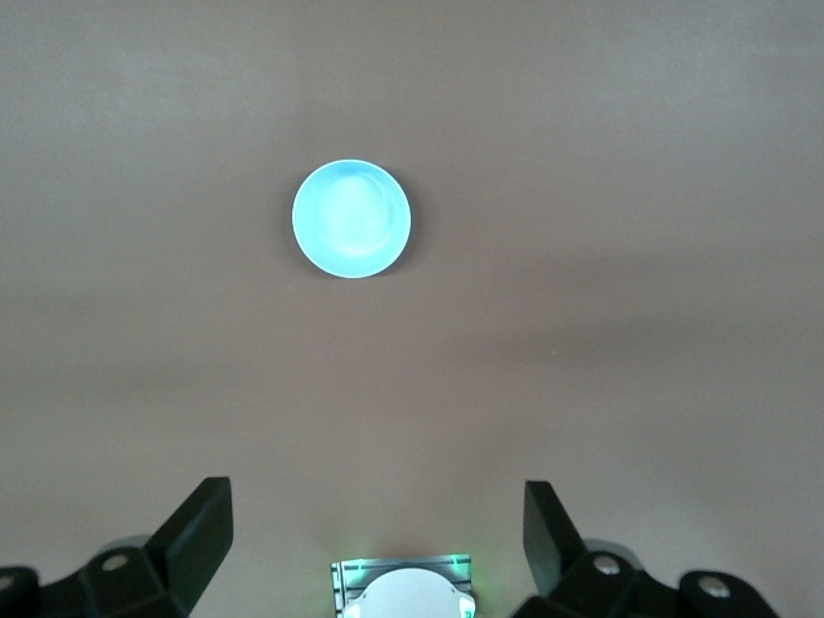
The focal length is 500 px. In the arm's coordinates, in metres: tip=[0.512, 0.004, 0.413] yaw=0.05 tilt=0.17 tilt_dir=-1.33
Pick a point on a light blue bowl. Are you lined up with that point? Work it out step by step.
Light blue bowl: pixel (350, 213)
Spot straight below the gripper: (388, 268)
Gap right in the picture: about -0.040 m
Gap up in the picture: about 0.055 m
Picture right, in the arm's axes = (cos(yaw), sin(yaw)) = (cos(0.05), sin(0.05)) = (0.999, 0.050)
Picture up, in the arm's axes = (-sin(yaw), cos(yaw)) = (-0.050, 0.999)
Move = gap right * picture right + gap up * picture up = -0.040 * (0.999, 0.050) + 0.055 * (-0.050, 0.999) = (-0.043, 0.053) m
Goal = tip + move = (0.512, 0.004) + (-0.043, 0.053) = (0.469, 0.057) m
Length of the move = sqrt((-0.043)^2 + 0.053^2) = 0.068 m
Lined up (within 0.02 m)? 0.068 >= 0.02, so no
